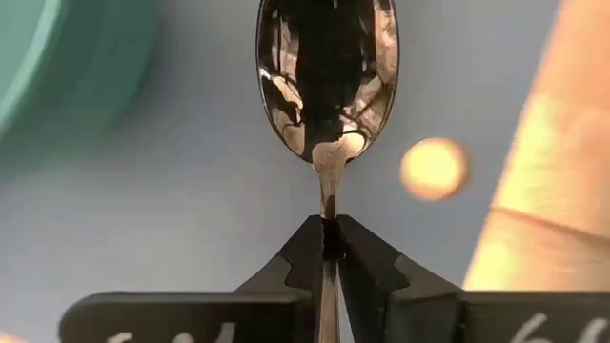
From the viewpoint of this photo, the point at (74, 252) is 15.2 cm away.
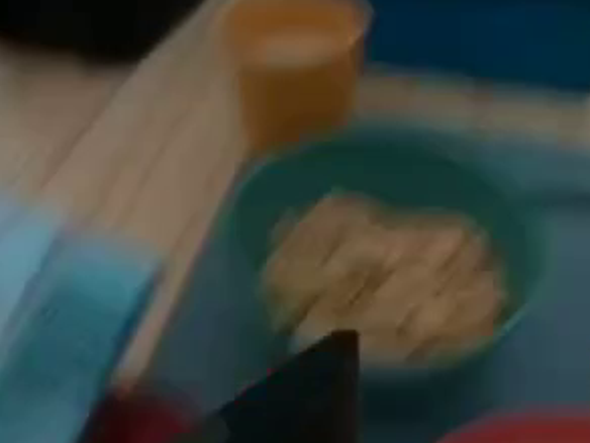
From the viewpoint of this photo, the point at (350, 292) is 31.9 cm away.
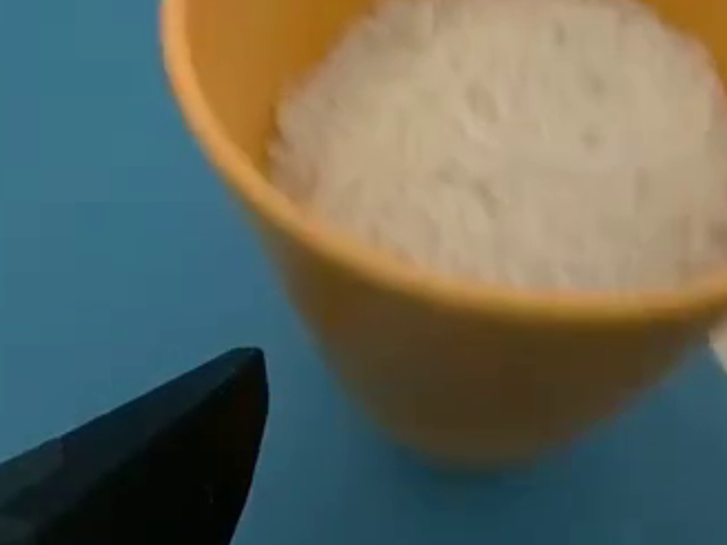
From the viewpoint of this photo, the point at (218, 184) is 19.3 cm away.
